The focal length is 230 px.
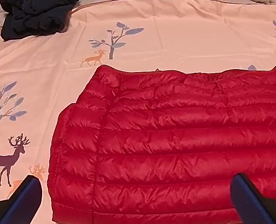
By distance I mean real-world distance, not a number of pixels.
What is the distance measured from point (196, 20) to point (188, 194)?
627mm

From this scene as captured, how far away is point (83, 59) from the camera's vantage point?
565 mm

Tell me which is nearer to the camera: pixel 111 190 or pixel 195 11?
pixel 111 190

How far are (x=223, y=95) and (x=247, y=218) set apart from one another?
0.819 feet

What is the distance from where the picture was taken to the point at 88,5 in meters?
0.730

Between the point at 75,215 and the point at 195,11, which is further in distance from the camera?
the point at 195,11

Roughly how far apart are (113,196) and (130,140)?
7.0cm

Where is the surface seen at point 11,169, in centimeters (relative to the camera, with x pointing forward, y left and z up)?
(32.9, 20.9, -9.5)

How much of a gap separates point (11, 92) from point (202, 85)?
1.401 feet

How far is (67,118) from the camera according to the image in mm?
336

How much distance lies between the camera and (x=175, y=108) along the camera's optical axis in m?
0.290

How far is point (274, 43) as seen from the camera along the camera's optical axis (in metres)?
0.582

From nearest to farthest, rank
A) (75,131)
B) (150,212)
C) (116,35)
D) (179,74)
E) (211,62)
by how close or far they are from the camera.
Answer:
(150,212) → (75,131) → (179,74) → (211,62) → (116,35)

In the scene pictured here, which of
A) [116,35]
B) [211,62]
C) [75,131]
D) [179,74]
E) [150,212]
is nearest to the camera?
[150,212]

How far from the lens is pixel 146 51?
0.576m

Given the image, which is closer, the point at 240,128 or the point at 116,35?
the point at 240,128

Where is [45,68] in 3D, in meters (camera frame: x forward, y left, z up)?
(0.553, 0.240, 0.114)

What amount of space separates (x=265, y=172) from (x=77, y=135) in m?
0.240

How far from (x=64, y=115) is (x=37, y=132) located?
3.69 inches

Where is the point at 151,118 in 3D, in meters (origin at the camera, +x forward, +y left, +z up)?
(0.287, -0.016, -0.008)

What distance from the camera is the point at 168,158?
25.5 cm

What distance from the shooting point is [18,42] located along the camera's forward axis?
26.13 inches

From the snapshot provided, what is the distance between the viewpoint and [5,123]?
413 millimetres
